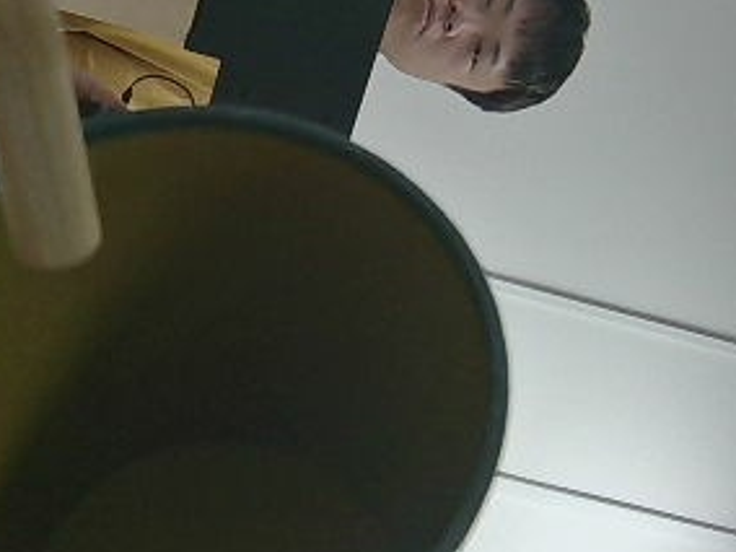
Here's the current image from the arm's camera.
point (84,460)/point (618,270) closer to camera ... point (84,460)
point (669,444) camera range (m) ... 2.66
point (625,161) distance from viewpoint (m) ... 2.44
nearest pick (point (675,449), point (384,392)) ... point (384,392)
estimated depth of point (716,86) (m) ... 2.42
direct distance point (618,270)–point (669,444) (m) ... 0.42
